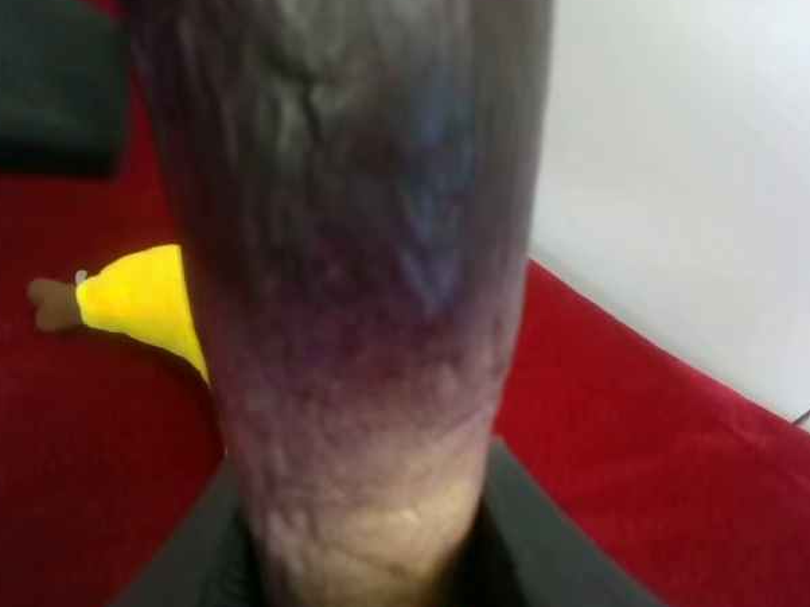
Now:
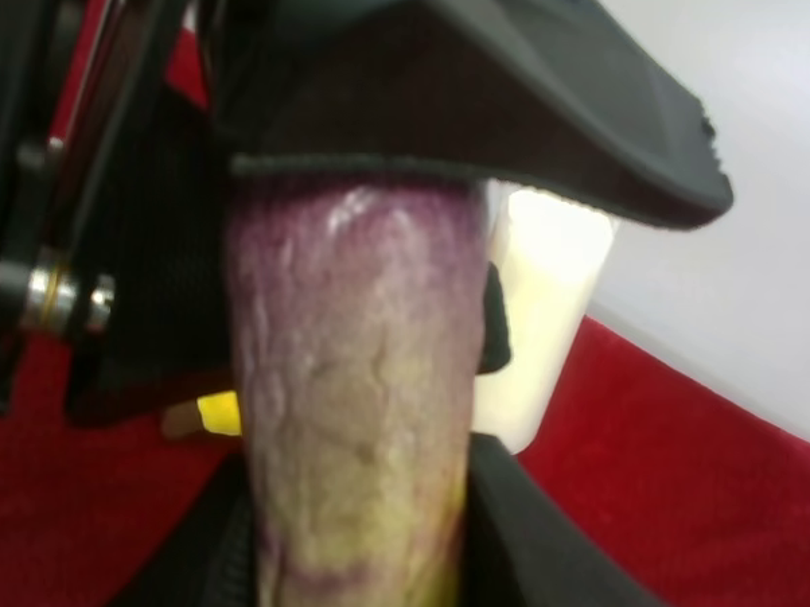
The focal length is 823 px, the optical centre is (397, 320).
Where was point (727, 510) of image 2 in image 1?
[619, 434]
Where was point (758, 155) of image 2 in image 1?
[683, 78]
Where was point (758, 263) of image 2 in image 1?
[672, 191]
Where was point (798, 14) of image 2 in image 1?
out of view
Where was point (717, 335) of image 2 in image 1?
[627, 264]
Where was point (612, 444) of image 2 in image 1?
[514, 364]
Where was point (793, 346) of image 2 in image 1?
[698, 278]
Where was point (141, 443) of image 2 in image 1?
[18, 333]
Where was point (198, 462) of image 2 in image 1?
[80, 356]
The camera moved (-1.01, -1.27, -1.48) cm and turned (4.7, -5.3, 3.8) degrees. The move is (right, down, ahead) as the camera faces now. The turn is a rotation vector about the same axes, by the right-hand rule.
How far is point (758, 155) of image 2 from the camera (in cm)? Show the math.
In image 1: (683, 78)
Lens distortion: small
Corrected for the turn = (683, 78) rotated by (-4.7, 5.3, -3.8) degrees = (749, 121)
Shift in y = 121 - 155 = -34 px
Pixels from centre = 121 - 320 = -199 px
Depth = (focal length · move down - pixels from centre · move ahead) / shift = (823 · (-1.27) - (-199) · (-1.48)) / (-34) = (-1045.21 - 294.52) / (-34) = -1339.73 / (-34) = 39.4 cm
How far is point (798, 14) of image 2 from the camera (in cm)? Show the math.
In image 1: out of view, so can't triangulate
Depth by eye ≈ 35.5 cm
